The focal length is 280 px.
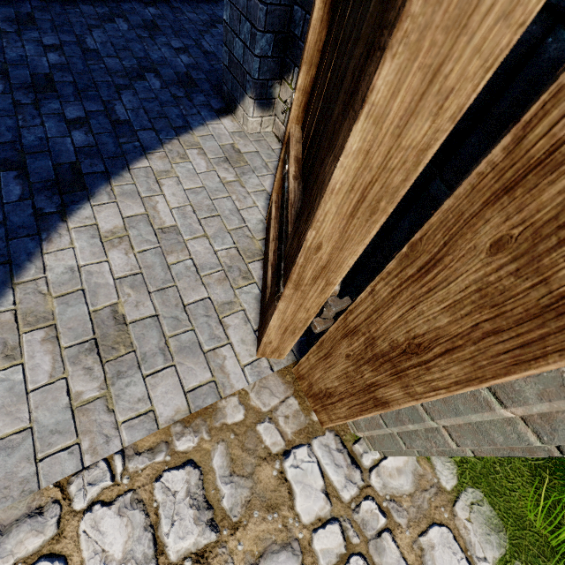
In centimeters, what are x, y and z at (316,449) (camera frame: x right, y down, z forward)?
(21, 103, 174)

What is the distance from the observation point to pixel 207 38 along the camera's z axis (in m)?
4.29

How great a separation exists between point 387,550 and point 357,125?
209 cm

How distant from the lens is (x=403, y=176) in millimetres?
667

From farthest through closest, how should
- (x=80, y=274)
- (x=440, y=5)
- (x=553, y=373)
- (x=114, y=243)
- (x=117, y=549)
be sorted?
(x=114, y=243), (x=80, y=274), (x=117, y=549), (x=553, y=373), (x=440, y=5)

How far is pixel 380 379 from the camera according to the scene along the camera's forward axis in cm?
111

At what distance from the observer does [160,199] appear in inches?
97.3

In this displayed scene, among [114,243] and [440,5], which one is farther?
[114,243]

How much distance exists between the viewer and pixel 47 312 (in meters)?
1.80

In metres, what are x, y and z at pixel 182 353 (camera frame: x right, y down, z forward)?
(-0.65, 0.46, 1.85)

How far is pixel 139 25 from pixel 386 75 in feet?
17.6

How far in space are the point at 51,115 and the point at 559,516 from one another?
5.06 meters

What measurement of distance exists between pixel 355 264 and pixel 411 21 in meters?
0.98

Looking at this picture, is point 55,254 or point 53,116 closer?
point 55,254

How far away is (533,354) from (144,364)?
1855 millimetres

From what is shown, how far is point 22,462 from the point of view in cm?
142

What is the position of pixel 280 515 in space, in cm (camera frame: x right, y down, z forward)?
(-1, 127, 154)

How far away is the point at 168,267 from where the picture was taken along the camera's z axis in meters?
2.15

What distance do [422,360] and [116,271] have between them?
2.03 metres

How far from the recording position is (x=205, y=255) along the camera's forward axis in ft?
7.46

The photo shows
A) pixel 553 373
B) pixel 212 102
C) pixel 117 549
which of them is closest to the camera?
pixel 553 373

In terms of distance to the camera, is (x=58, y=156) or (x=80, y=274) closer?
(x=80, y=274)

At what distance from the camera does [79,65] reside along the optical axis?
325cm
